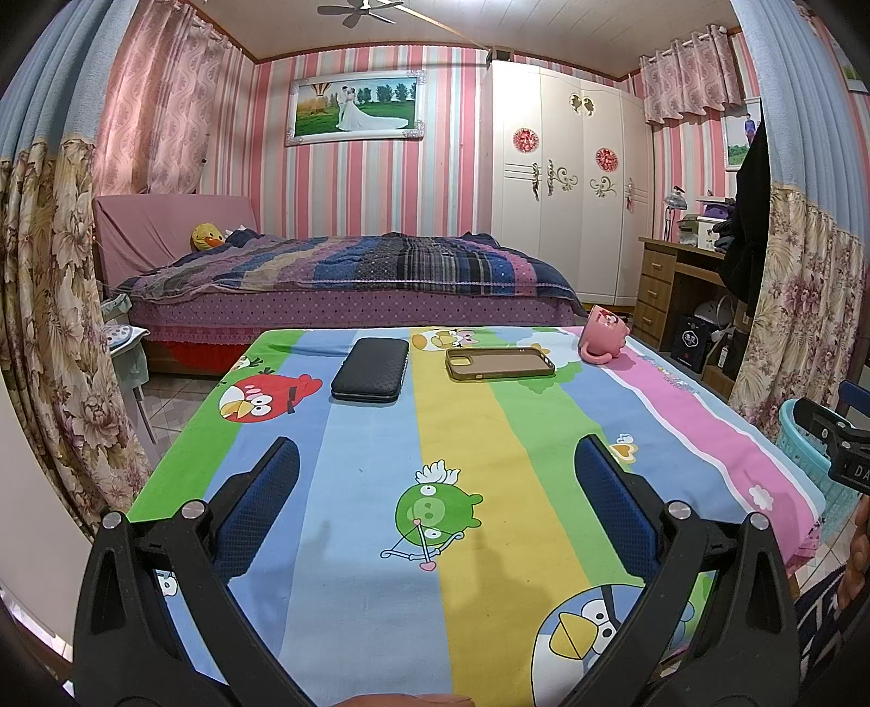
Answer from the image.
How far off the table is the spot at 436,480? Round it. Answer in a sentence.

Measured up from the table, the spot at 436,480 is at 0 centimetres.

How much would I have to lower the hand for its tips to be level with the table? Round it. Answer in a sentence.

The fingertips are 12 centimetres off the table.

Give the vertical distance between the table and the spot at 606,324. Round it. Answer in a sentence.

The spot at 606,324 is 6 centimetres above the table.

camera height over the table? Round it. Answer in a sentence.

The lens's height over the table is 20 centimetres.

